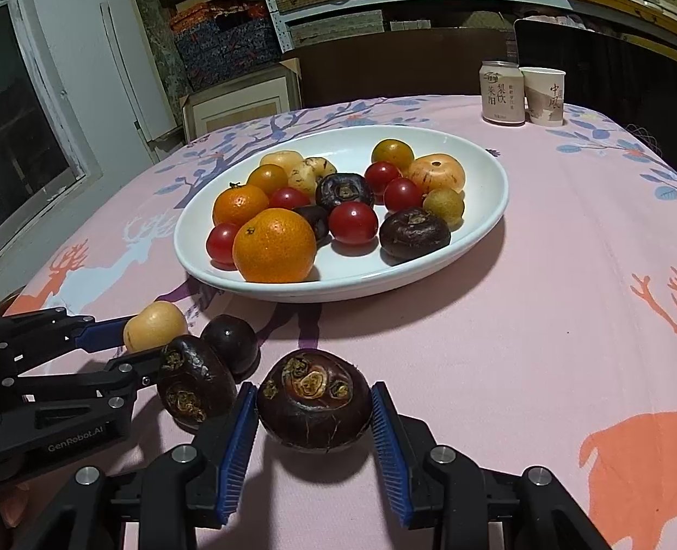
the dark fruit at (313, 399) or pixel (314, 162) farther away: pixel (314, 162)
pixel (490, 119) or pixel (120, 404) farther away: pixel (490, 119)
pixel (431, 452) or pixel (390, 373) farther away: pixel (390, 373)
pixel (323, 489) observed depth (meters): 0.11
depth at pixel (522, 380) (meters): 0.13
